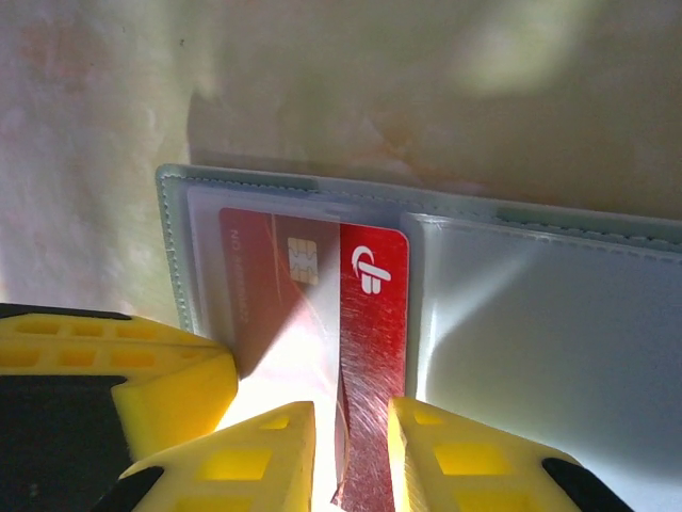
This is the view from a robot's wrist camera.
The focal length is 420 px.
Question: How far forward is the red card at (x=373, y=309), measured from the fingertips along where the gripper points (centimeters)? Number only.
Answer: 1.1

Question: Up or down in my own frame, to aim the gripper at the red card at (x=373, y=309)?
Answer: up

